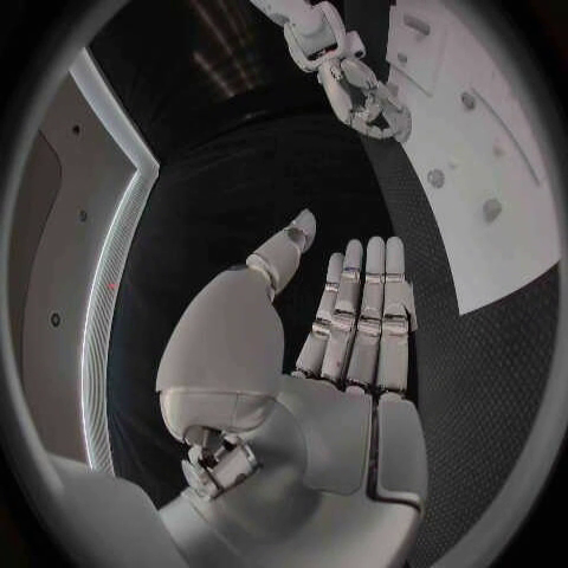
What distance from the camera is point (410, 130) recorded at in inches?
7.17
